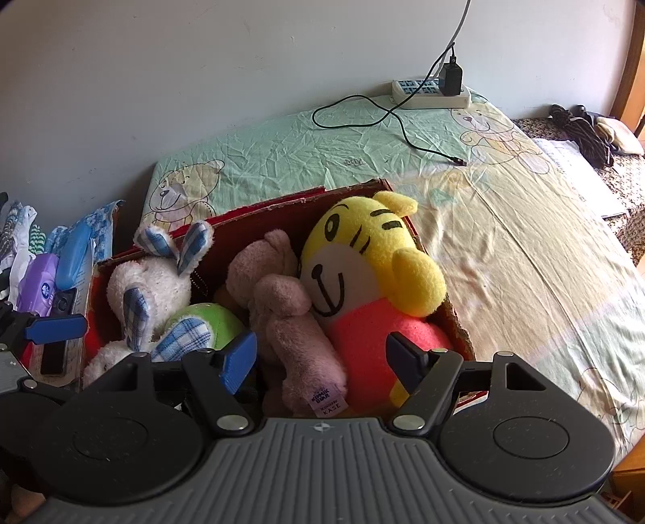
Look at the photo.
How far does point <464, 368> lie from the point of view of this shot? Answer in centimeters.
8.4 centimeters.
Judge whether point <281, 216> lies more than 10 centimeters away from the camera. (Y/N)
Y.
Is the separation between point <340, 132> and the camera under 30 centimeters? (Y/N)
N.
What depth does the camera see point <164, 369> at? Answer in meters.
0.079 meters.
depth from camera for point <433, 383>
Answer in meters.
0.072 meters.
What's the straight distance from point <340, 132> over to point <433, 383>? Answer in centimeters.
51.8 centimeters.
